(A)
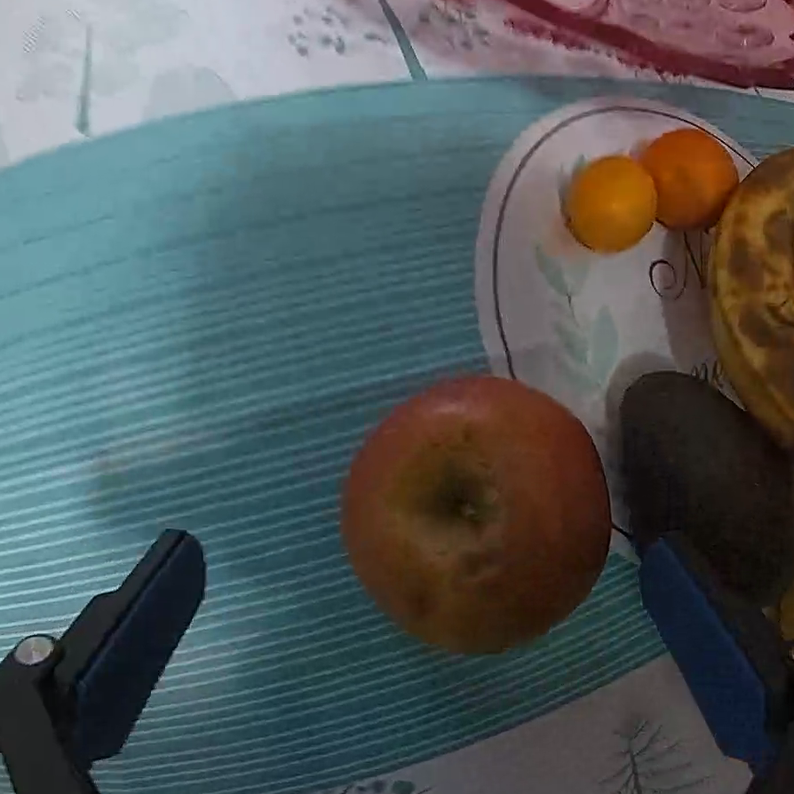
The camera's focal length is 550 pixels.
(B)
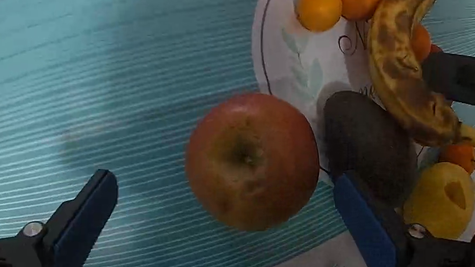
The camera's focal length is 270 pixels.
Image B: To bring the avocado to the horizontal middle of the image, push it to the left.
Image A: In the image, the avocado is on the right.
